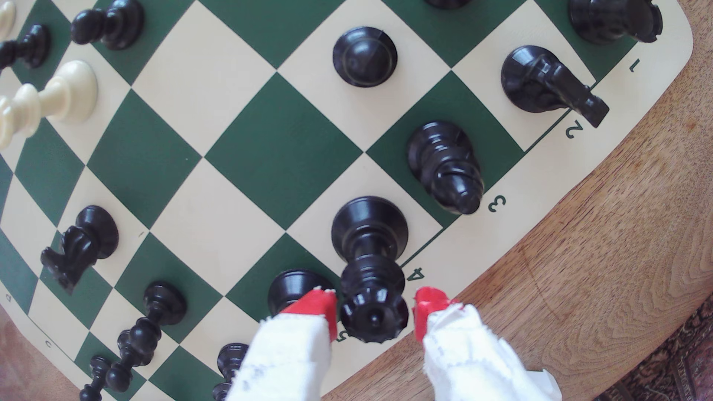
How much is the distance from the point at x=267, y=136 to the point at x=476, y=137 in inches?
2.5 inches

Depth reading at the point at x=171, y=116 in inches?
5.2 inches

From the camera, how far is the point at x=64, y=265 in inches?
4.6 inches

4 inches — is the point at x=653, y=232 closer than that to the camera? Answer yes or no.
no

